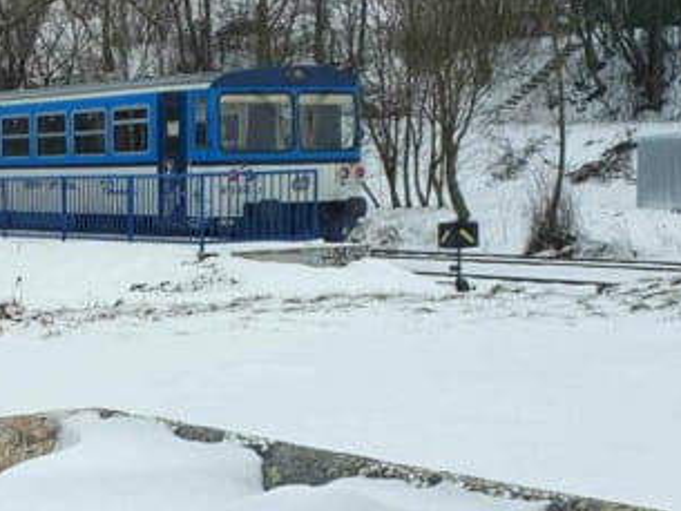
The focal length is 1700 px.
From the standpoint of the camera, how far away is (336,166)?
85.0 feet

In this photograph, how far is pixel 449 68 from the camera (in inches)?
1207

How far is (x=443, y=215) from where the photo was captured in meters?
31.1

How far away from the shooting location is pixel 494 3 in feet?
104

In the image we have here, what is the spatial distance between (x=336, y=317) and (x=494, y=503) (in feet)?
24.8

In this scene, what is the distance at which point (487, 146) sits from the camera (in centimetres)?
4058

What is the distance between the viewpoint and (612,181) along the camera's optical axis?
124ft

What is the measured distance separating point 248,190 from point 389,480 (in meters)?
20.3

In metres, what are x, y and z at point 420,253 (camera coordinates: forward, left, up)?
(24.71, -1.10, 0.02)

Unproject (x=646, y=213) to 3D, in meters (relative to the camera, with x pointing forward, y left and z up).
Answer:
(31.95, -5.34, 0.73)

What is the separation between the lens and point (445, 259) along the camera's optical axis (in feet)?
75.9

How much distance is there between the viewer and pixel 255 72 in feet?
83.0

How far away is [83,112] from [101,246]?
14.7 ft

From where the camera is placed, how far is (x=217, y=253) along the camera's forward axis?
68.3 ft

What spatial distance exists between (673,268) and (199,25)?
31.2 meters

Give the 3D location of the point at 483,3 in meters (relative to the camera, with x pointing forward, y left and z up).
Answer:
(31.05, -2.42, 4.40)
